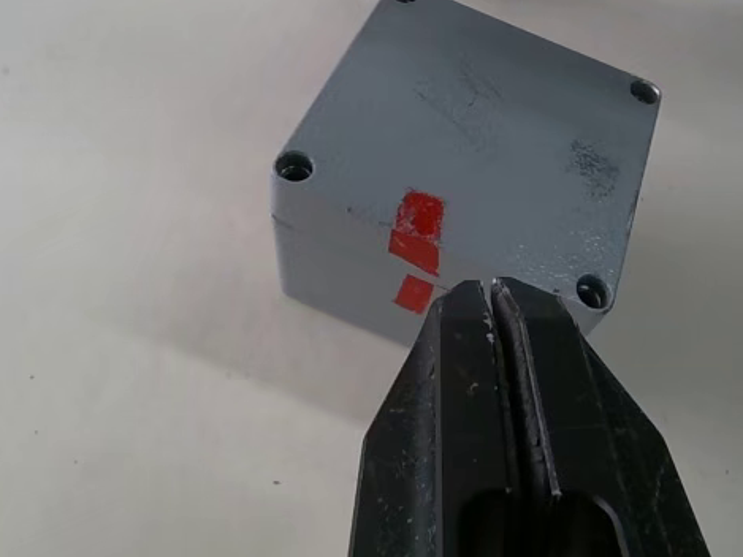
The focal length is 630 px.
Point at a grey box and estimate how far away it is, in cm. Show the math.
Location: (468, 146)
Edges: (303, 120), (625, 253)
Size in pixels = sqrt((625 - 303)^2 + (253 - 120)^2) = 348 px
Real size ≈ 7.6 cm
Depth = focal length * real size / size in pixels = 630 * 7.6 / 348 = 13.8 cm
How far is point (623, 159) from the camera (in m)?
0.149
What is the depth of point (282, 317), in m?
0.169
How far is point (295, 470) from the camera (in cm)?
15.2
